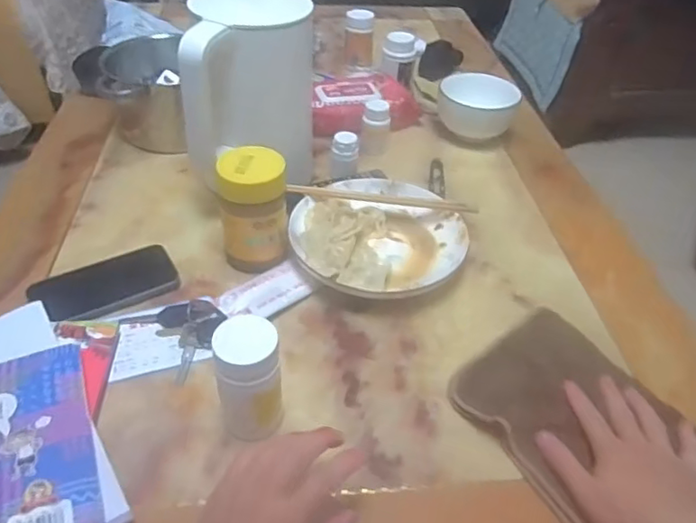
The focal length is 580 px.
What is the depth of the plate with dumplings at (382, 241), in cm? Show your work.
Endpoints: (288, 239), (469, 239)
Physical span ≈ 21.3 cm
Apparent span = 469 − 288 = 181 px
Distance = focal length × physical span ÷ apparent span = 580 × 21.3 ÷ 181 = 68.3 cm
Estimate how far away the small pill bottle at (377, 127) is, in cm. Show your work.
Endpoints: (379, 98), (371, 155)
Physical span ≈ 8.2 cm
Apparent span = √((379 − 371)² + (155 − 98)²) = 58 px
Distance = focal length × physical span ÷ apparent span = 580 × 8.2 ÷ 58 = 82.0 cm
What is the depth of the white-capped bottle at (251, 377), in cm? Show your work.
Endpoints: (244, 314), (251, 440)
Physical span ≈ 10.4 cm
Apparent span = √((251 − 244)² + (440 − 314)²) = 126 px
Distance = focal length × physical span ÷ apparent span = 580 × 10.4 ÷ 126 = 47.9 cm
